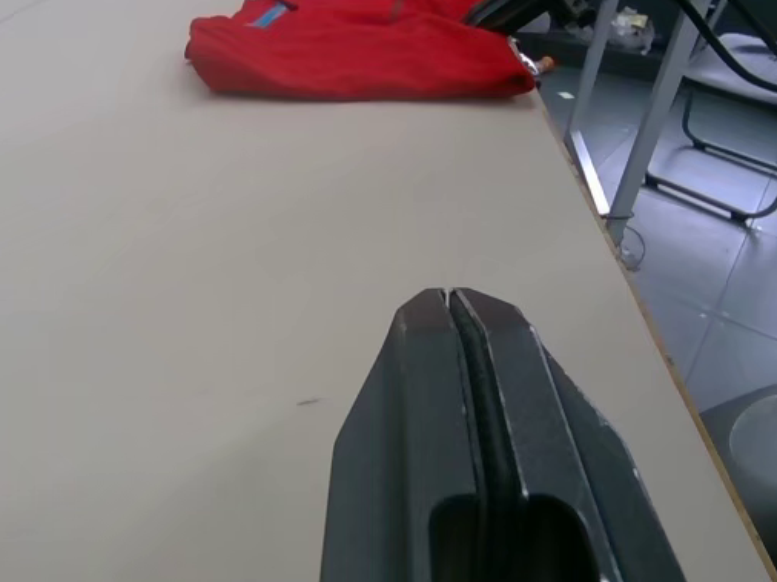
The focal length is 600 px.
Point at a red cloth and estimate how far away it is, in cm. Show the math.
Location: (329, 36)
Opposite edges: (191, 35), (502, 35)
Apparent size = 502 - 191 = 311 px
Physical size ≈ 19.7 cm
Depth = focal length × physical size / apparent size = 600 × 19.7 / 311 = 38.0 cm
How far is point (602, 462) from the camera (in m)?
0.06
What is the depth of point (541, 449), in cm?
6.1
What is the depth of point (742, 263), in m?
1.41
